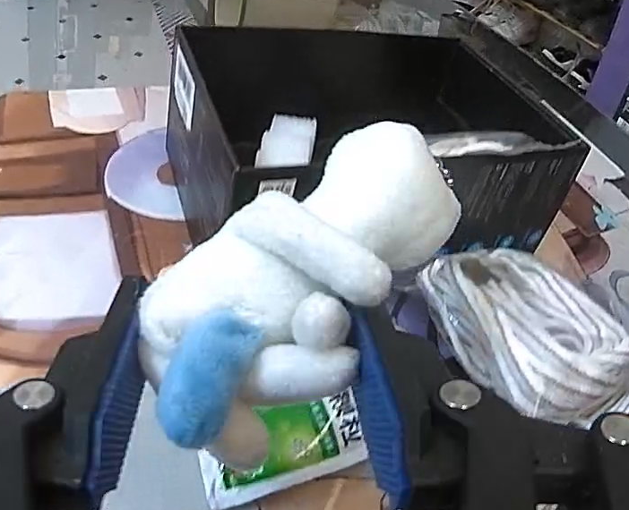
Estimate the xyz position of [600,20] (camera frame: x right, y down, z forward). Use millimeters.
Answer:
(901, -663, 1411)

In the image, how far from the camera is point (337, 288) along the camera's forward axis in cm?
10.6

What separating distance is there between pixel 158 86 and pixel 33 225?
155 mm

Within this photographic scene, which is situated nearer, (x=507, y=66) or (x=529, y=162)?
(x=529, y=162)

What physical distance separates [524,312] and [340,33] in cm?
17.5

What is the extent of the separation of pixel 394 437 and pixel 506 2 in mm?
2072

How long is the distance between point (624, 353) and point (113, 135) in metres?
0.271

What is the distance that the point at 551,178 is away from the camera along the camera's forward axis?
9.50 inches

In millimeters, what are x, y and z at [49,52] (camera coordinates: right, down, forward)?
(-195, -145, 352)

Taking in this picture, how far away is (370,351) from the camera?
0.099 m

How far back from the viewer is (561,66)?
1564 mm

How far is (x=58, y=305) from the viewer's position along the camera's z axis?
0.202 m

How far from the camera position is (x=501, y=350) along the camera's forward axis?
174 millimetres

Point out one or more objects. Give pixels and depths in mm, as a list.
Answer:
- green-and-white packet (306, 435): 179 mm
- black box (504, 180): 227 mm
- white plush toy (297, 269): 109 mm

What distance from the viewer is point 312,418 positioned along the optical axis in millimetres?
183

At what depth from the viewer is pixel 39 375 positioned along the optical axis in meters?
0.179

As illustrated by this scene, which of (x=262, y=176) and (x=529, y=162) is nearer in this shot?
(x=262, y=176)

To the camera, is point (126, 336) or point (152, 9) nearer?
point (126, 336)
